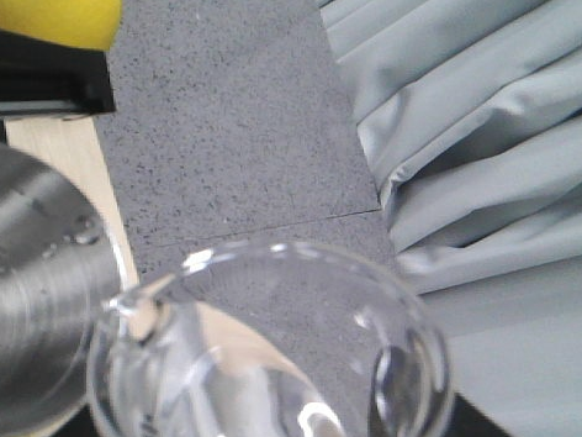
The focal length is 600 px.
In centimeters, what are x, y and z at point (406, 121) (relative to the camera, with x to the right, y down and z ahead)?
(10.3, -8.6, 54.4)

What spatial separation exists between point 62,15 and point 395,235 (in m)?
0.391

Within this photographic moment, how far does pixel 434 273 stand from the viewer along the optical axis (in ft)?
1.754

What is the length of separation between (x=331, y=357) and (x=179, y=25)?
13.12 inches

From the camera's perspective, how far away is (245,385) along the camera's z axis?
0.111 m

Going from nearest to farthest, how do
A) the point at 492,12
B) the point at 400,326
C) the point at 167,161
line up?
the point at 400,326, the point at 167,161, the point at 492,12

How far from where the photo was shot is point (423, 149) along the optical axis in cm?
52.5

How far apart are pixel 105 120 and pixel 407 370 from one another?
25.8cm

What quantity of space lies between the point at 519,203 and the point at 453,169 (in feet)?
0.212

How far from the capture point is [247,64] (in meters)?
0.450

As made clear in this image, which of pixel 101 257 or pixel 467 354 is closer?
pixel 101 257

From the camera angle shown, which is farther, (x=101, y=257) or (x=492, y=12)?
(x=492, y=12)

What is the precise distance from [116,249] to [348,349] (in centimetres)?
4.6

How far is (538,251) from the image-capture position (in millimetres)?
485

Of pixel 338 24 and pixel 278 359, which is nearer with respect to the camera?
pixel 278 359

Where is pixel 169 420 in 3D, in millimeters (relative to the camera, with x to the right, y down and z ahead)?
(-21, 35, 105)

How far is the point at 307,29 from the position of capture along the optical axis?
549 mm

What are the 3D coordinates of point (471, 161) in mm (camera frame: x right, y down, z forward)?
(153, -49, 522)

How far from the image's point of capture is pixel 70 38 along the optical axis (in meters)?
0.233

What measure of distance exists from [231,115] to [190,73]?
4.0 centimetres

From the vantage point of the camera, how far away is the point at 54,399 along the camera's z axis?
0.319ft

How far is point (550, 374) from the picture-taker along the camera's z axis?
20.35 inches

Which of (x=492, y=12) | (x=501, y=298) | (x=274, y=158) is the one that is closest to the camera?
(x=274, y=158)
